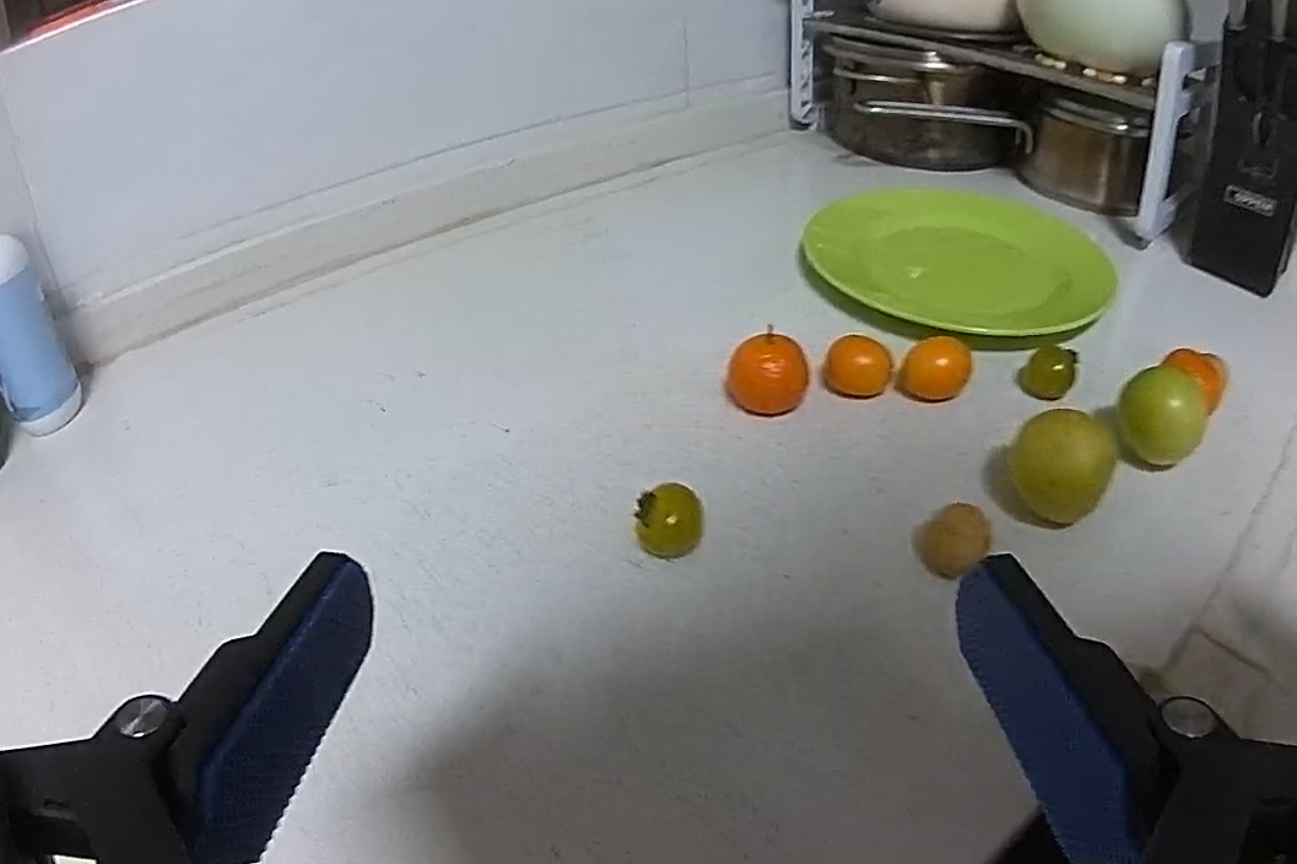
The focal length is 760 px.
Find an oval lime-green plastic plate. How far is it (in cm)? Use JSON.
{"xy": [955, 262], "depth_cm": 49.6}
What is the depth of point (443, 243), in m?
0.57
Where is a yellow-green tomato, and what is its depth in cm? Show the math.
Pixel: (669, 522)
Edge pixels: (668, 482), (668, 559)
Apparent size = 559 − 482 = 77 px
Actual size ≈ 3.0 cm
Depth = focal length × actual size / apparent size = 760 × 3.0 / 77 = 29.6 cm
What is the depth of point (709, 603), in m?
0.28
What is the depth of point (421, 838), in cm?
19.3
